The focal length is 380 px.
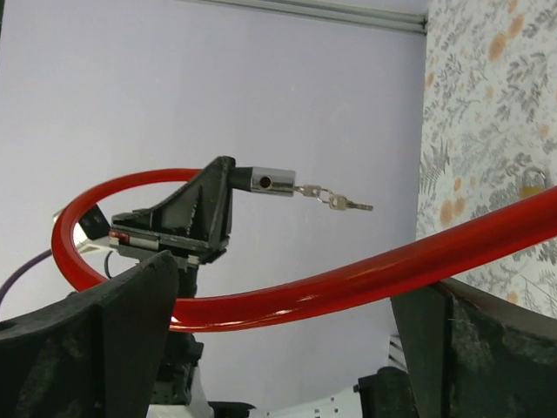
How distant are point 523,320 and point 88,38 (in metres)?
1.008

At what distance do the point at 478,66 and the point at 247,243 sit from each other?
1.781ft

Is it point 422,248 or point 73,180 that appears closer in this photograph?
point 422,248

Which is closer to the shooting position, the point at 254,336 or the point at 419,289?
the point at 419,289

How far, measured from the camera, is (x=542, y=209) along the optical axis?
0.091 metres

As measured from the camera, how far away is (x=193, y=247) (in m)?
0.339

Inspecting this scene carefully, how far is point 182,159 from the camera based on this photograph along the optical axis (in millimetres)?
841

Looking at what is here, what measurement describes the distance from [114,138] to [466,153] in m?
0.711

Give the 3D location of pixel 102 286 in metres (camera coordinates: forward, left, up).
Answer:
(0.106, 0.050, -0.022)

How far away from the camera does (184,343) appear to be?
0.373 metres

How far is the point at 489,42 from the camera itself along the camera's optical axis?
56.3 cm

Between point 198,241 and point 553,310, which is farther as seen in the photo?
point 553,310

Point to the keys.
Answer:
[335,200]

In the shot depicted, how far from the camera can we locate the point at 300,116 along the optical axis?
0.864 metres

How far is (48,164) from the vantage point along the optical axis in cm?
82.8

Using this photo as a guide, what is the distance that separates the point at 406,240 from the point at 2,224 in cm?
88.5

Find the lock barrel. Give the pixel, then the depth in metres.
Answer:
[270,181], 0.339 metres

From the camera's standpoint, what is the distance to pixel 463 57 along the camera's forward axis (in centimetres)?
63.8

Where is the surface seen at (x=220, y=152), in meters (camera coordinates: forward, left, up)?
(0.847, 0.129, 0.125)
